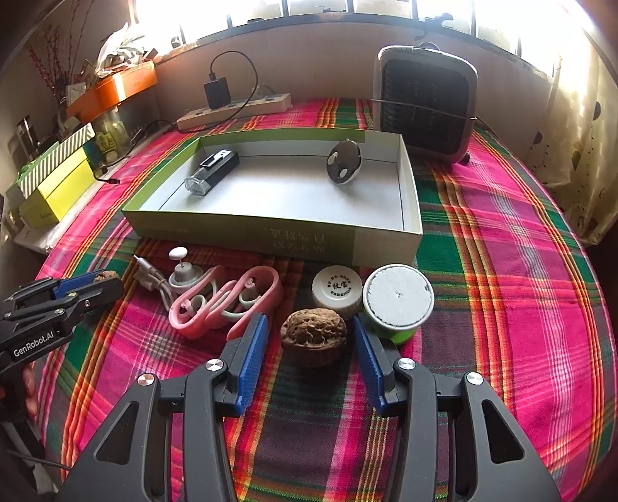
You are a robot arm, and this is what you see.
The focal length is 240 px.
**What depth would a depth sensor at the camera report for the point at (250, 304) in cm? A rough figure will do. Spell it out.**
twelve centimetres

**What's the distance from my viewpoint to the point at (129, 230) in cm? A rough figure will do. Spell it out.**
twenty centimetres

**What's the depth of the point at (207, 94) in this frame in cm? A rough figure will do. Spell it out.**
thirty-eight centimetres

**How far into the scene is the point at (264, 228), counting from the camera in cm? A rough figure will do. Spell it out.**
fourteen centimetres

